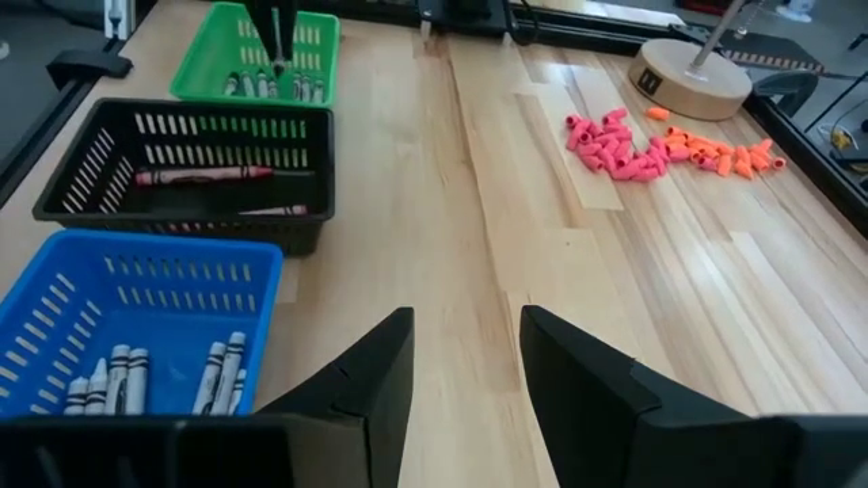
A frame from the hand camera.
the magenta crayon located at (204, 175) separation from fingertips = 11.2 in
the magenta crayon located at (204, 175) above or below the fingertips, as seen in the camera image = above
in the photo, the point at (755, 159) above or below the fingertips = above
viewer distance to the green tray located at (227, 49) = 15.9 in
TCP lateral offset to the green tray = left: 7.9 in
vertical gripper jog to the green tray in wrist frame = up: 3.3 in
